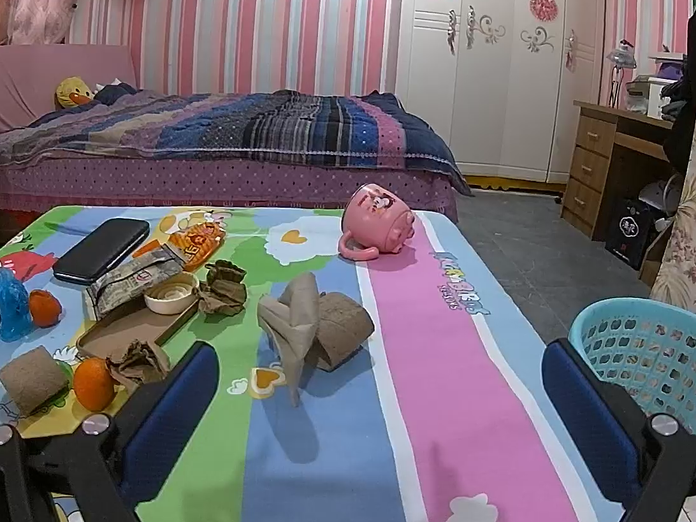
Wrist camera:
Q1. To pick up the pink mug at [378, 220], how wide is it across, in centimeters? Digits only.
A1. 9.0

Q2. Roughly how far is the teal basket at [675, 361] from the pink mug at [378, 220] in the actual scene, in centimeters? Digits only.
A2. 42.5

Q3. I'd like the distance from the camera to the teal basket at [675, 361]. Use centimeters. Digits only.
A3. 36.3

